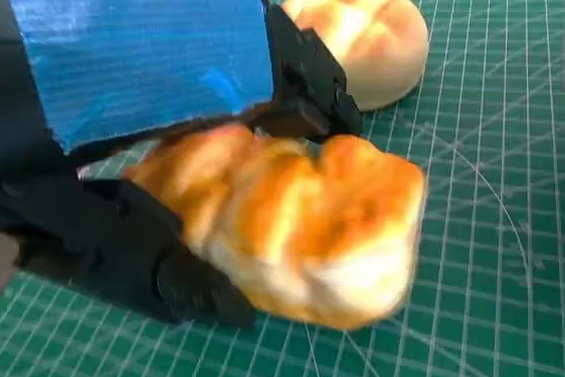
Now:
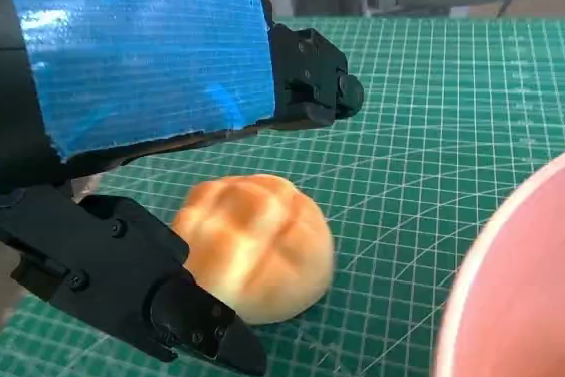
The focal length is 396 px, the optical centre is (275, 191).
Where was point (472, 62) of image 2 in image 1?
out of view
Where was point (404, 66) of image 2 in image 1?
out of view
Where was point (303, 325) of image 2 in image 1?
[397, 113]
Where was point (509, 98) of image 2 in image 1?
out of view
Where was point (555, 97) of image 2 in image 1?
out of view
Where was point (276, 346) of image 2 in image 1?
[373, 128]
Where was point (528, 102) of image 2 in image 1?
out of view
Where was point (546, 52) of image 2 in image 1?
out of view
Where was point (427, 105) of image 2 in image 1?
out of view
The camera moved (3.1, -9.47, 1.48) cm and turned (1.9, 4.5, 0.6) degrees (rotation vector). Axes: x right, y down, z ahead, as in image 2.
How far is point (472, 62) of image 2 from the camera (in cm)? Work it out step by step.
Same point in image 1: out of view, so can't triangulate
Depth by eye ~ 27.3 cm
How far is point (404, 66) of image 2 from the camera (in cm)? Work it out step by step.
Same point in image 1: out of view, so can't triangulate
Depth by eye ~ 28.3 cm
